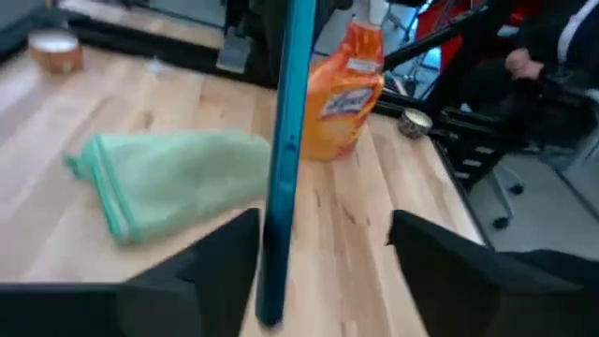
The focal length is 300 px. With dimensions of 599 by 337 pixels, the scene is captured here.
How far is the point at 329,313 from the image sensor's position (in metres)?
0.319

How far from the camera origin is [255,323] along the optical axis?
0.960ft

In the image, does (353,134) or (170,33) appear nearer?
(353,134)

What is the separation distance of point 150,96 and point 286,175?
473 millimetres

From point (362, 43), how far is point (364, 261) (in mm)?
270

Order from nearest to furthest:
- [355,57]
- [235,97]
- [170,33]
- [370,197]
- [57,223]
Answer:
[57,223], [355,57], [370,197], [235,97], [170,33]

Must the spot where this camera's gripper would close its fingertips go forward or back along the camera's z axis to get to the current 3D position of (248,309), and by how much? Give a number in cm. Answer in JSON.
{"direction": "forward", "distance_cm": 19.0}

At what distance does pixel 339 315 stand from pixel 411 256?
261mm

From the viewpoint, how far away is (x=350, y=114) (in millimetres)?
431

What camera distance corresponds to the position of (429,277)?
0.271ft

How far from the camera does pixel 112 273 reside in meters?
0.288

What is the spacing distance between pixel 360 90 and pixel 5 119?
0.454 metres

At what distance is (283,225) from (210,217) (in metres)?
0.286

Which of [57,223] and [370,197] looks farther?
[370,197]

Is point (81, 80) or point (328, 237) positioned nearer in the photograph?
point (328, 237)

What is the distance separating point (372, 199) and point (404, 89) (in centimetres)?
38.1

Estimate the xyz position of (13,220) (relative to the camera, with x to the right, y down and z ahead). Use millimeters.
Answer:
(-285, 48, 296)

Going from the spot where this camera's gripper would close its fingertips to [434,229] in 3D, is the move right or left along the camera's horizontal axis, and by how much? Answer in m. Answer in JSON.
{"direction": "right", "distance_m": 0.028}

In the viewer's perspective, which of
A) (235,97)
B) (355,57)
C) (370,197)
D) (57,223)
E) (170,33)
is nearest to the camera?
(57,223)

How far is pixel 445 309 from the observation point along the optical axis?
0.075 meters

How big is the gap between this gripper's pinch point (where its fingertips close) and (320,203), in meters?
0.316

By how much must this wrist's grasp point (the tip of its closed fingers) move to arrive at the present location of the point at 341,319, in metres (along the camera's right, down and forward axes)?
(0.031, 0.136, 0.208)

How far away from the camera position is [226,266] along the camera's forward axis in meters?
0.071

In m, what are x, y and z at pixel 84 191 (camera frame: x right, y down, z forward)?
(-0.245, 0.022, 0.339)

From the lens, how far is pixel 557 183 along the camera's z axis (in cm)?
208.9

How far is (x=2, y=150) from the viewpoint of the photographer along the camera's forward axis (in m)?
0.347

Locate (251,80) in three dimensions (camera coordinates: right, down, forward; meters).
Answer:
(-0.098, -0.176, 0.587)
